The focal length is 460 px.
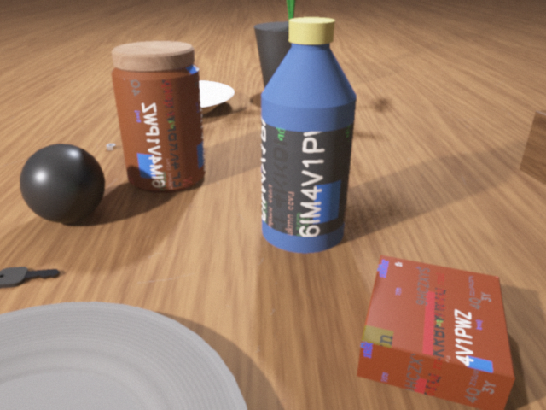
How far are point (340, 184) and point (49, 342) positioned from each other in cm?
21.5

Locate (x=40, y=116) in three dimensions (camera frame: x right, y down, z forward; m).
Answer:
(-0.335, -0.127, 0.653)

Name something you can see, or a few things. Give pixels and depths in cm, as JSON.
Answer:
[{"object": "ball", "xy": [62, 183], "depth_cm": 35.2}, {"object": "box", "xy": [438, 334], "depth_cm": 24.2}]

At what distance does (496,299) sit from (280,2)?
2223mm

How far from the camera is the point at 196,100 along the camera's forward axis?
16.57 inches

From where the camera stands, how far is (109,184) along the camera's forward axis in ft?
1.506

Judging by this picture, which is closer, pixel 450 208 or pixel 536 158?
pixel 450 208

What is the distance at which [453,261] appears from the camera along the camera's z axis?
1.139 ft

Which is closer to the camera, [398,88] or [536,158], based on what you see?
[536,158]

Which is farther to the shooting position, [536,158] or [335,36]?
[335,36]

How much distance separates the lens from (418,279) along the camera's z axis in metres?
0.283

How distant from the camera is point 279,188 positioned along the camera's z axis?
1.103ft

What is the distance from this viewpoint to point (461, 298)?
0.268 metres

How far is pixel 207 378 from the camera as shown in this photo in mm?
232

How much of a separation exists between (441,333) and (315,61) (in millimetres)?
182

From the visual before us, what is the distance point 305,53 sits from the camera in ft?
0.998

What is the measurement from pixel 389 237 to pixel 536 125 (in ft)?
0.719

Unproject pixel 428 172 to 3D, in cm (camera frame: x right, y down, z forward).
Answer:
(16.3, -3.4, 48.8)
